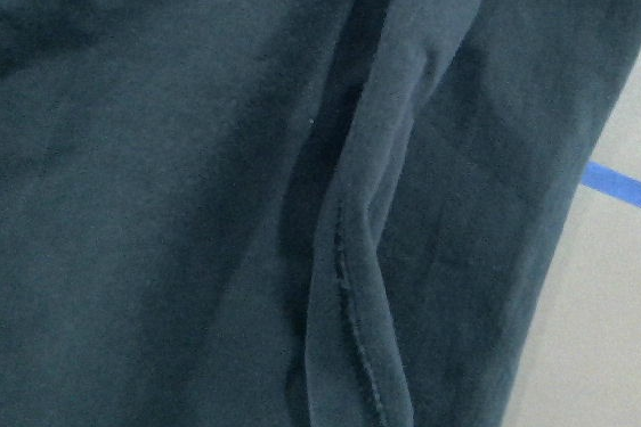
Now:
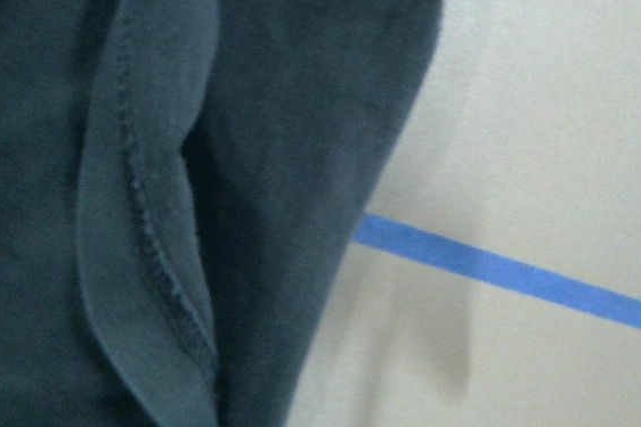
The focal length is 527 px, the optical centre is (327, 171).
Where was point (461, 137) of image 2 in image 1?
out of view
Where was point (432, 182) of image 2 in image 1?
[629, 139]
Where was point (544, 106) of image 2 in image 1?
out of view
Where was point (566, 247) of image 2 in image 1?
out of view
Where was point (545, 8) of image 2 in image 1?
out of view
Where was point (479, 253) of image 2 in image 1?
out of view
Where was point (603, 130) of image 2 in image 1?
out of view
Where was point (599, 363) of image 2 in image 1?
out of view
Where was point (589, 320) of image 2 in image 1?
out of view
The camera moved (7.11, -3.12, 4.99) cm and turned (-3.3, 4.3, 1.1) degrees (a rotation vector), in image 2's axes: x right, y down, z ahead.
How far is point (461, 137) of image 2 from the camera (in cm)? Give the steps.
In image 1: out of view, so can't triangulate
Depth: about 17.2 cm
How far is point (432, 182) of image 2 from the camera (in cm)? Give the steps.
In image 1: (629, 139)
Lens distortion: small
Corrected for the turn = (629, 139) rotated by (3.3, -4.3, -1.1) degrees = (579, 105)
Shift in x = 579 - 432 = 147 px
Pixels from centre = 579 - 327 = 252 px
Depth = (focal length * move right - pixels from centre * move ahead) / shift = (527 * 7.11 - 252 * 4.99) / 147 = (3746.97 - 1257.48) / 147 = 2489.49 / 147 = 16.9 cm
